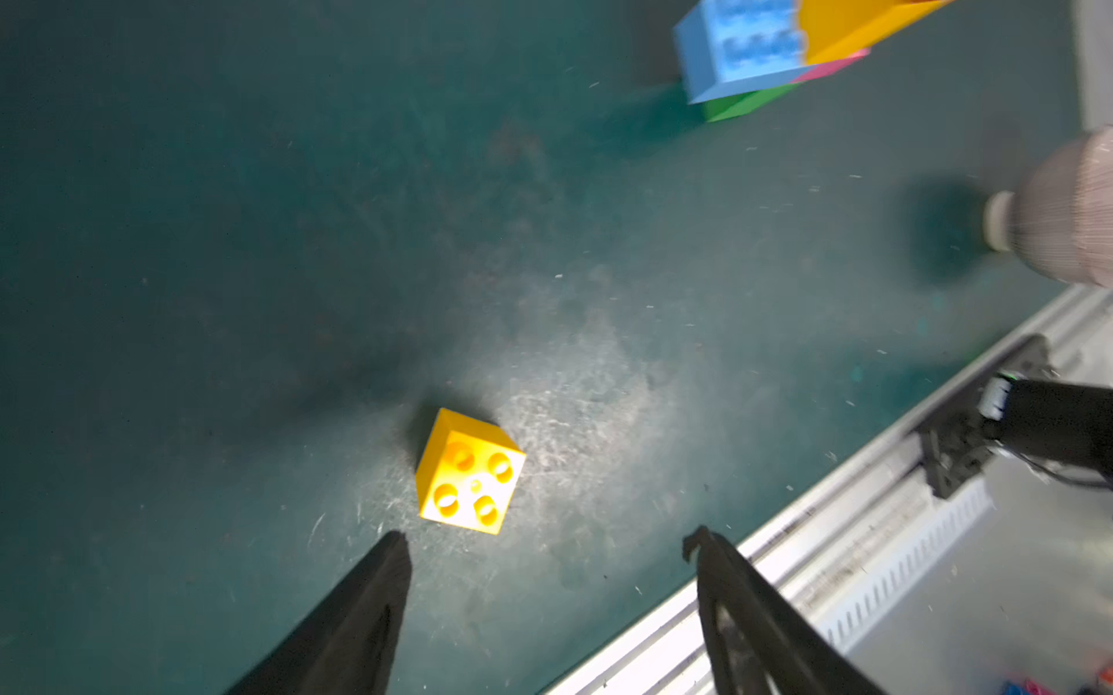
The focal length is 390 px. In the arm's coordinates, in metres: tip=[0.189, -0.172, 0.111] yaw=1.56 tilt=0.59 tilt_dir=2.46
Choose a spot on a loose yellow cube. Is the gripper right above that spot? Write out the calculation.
Loose yellow cube: at (470, 472)
Where the gripper would land: (495, 482)
Gap right in the image ~ -0.009 m
Gap up in the image ~ 0.004 m
Image right, in the arm's axes = (cos(yaw), sin(yaw)) = (cos(1.56), sin(1.56)) = (0.011, 1.000)
Image up, in the arm's axes = (-sin(yaw), cos(yaw)) = (-1.000, 0.011)
Move = gap right * image right + gap up * image up = -0.009 * (0.011, 1.000) + 0.004 * (-1.000, 0.011) = (-0.004, -0.009) m
New position = tip + move = (0.189, -0.172) + (-0.004, -0.009) = (0.185, -0.181) m
Distance to move = sqrt((-0.004)**2 + (-0.009)**2) = 0.010 m
Lined up (within 0.02 m)? 0.010 < 0.02, so yes
